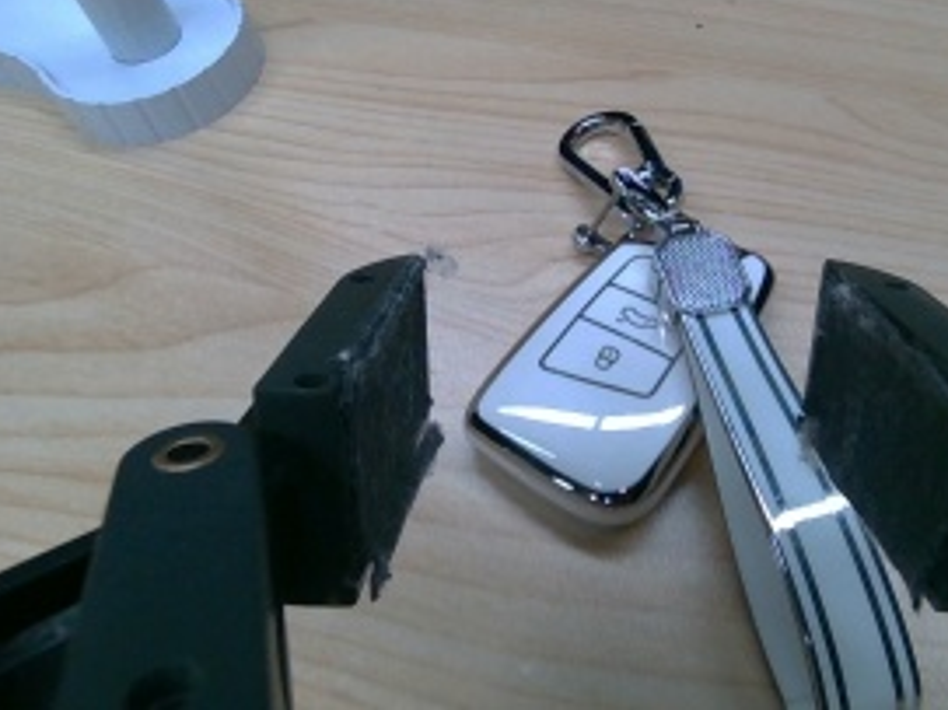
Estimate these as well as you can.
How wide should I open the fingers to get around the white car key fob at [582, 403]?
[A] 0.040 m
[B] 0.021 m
[A]
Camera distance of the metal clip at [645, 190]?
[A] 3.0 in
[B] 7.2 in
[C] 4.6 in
[B]
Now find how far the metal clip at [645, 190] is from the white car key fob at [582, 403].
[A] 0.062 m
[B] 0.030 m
[A]
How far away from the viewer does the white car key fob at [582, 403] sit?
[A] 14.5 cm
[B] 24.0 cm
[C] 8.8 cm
[A]
